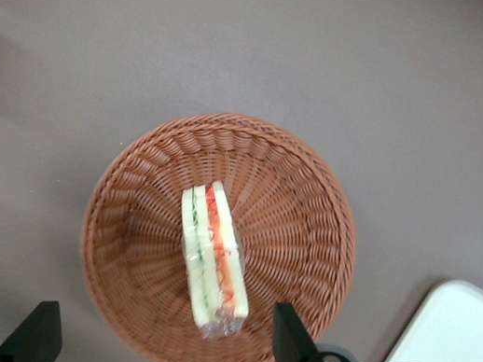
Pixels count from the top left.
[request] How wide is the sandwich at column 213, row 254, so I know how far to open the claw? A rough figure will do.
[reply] 54mm
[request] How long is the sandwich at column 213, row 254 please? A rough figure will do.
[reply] 159mm
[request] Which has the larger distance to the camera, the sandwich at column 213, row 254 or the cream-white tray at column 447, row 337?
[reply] The cream-white tray
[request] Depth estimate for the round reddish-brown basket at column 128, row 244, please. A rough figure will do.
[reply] 436mm
